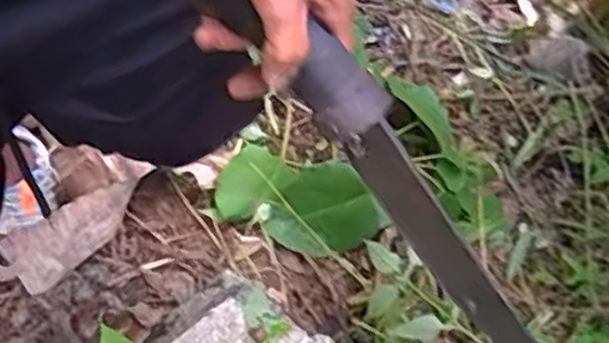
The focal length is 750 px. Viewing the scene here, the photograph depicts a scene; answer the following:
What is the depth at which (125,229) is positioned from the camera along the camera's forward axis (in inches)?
49.04

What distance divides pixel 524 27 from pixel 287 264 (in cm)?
81.0

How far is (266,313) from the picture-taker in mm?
668

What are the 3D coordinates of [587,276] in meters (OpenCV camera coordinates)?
(0.499, 0.183, 1.456)

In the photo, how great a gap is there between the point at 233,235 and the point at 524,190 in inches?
24.99

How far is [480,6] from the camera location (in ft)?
5.797

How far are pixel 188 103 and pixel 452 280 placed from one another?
12.05 inches

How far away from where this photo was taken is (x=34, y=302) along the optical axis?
1.160 meters

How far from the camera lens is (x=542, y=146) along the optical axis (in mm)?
1618

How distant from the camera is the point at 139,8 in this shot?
674 mm

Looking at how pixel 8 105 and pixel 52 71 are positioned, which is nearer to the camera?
pixel 8 105

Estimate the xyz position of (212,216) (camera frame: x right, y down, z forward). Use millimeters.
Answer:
(-166, 77, 1313)

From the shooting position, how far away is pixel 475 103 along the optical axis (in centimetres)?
165.9

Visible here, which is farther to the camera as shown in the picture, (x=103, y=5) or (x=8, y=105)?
(x=103, y=5)

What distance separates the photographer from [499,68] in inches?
66.94

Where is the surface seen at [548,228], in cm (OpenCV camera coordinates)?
(45.7, 10.3, 152.6)

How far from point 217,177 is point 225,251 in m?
0.127

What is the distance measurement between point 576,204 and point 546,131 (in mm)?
170

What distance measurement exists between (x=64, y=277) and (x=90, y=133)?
512 mm

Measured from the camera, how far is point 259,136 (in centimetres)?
139.5
